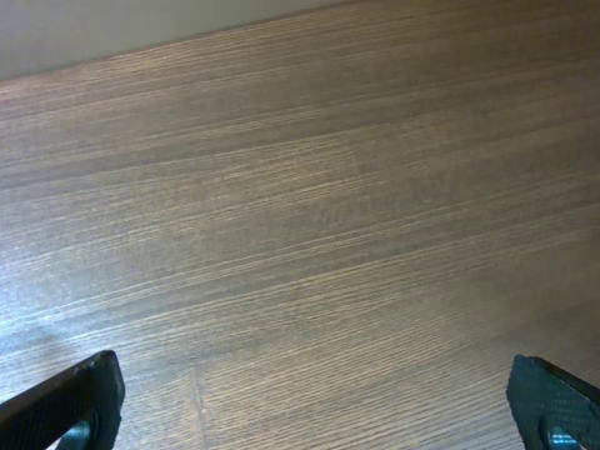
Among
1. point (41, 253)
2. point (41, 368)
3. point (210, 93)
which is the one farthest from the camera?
point (210, 93)

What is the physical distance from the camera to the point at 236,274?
1.063 ft

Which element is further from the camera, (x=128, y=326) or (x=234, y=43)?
(x=234, y=43)

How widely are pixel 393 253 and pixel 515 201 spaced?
0.400 feet

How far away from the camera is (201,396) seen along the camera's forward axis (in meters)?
0.30

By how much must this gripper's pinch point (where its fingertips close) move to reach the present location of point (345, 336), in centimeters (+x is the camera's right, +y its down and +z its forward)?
(2.9, 5.1, 21.4)

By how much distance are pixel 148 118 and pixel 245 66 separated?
10.1 centimetres

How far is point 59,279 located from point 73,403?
28.3 cm

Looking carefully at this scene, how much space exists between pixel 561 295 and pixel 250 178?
27.7cm

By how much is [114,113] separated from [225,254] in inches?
6.54

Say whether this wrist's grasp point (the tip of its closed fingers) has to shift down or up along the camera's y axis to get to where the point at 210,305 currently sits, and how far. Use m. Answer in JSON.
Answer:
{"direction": "down", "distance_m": 0.027}

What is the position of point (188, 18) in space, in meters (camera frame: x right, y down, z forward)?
(-0.102, -0.190, 0.377)

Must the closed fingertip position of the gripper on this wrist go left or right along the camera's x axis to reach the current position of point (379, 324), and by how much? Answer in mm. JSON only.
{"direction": "right", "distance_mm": 56}

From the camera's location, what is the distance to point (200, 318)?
0.31m

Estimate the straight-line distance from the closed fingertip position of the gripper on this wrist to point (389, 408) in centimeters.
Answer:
23.0

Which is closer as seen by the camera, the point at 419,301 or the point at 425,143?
the point at 419,301

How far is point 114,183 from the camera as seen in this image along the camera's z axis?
1.141 ft

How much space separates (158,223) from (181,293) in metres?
0.06

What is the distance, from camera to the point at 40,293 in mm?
320

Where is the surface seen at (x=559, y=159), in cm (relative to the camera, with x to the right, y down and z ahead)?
(24.0, -6.1, 35.7)

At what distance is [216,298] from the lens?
318mm

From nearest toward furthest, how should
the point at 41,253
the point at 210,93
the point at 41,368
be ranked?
1. the point at 41,368
2. the point at 41,253
3. the point at 210,93

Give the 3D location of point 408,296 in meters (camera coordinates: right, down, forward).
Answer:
(0.087, 0.057, 0.318)

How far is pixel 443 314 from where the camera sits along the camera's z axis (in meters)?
0.31

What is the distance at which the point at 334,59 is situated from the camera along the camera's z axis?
1.275 ft

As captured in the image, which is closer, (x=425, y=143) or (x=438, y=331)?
(x=438, y=331)

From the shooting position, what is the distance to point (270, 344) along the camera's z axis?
30.8cm
